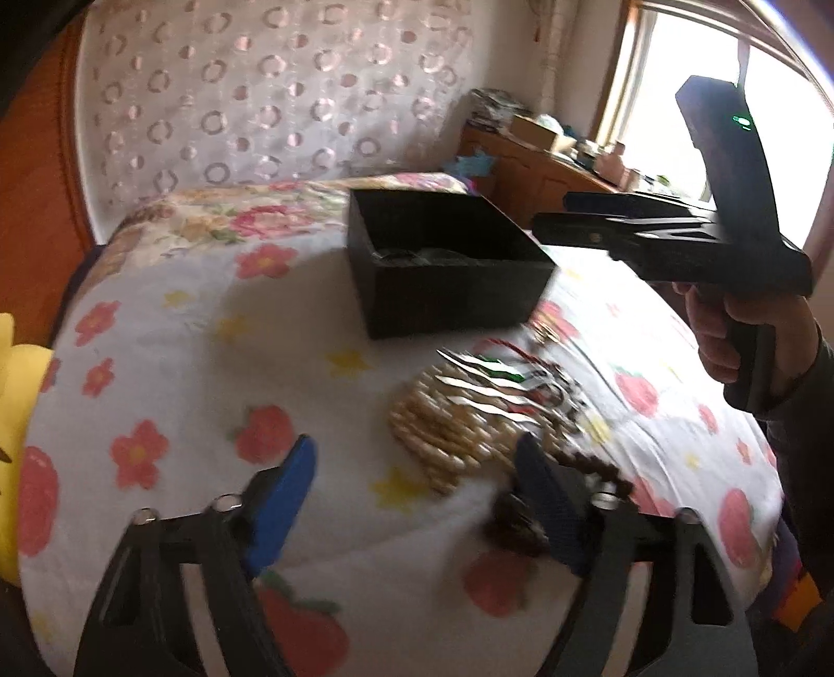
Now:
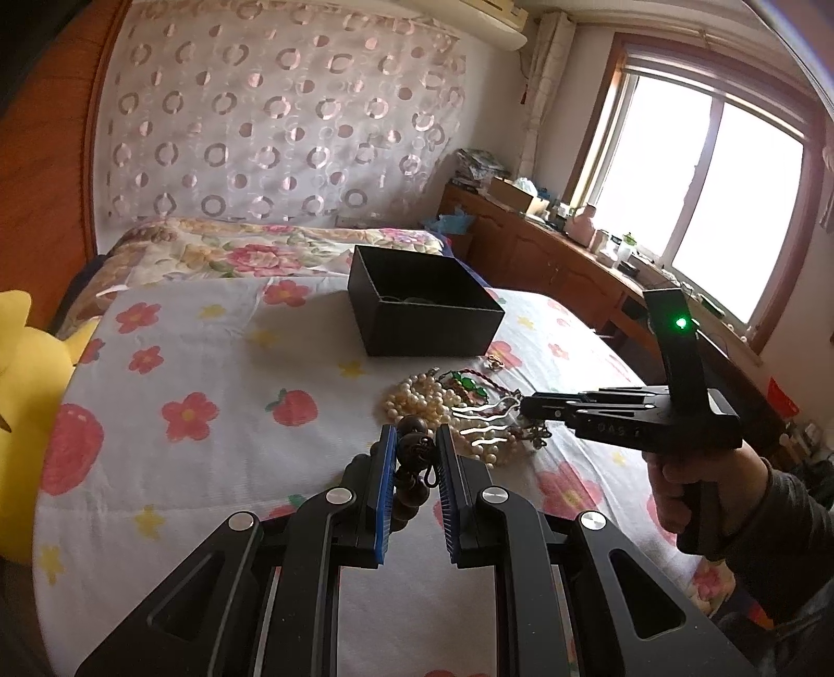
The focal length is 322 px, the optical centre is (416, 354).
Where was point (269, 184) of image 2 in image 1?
[274, 143]
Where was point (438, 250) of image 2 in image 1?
[461, 192]
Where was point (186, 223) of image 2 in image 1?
[186, 195]
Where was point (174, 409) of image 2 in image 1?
[123, 446]
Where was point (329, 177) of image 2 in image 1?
[337, 129]
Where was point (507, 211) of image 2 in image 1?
[532, 150]
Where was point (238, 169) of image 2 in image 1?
[238, 133]
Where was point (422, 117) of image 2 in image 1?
[430, 59]
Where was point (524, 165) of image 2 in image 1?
[545, 102]
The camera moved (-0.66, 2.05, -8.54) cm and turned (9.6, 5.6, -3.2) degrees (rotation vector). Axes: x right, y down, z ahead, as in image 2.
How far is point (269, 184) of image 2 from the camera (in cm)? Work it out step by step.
Match in image 1: (274, 143)
Lens distortion: too large to triangulate
Depth: about 160.9 cm
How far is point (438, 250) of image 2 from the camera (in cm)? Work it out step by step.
Match in image 1: (461, 192)
Lens distortion: too large to triangulate
Depth: about 132.9 cm
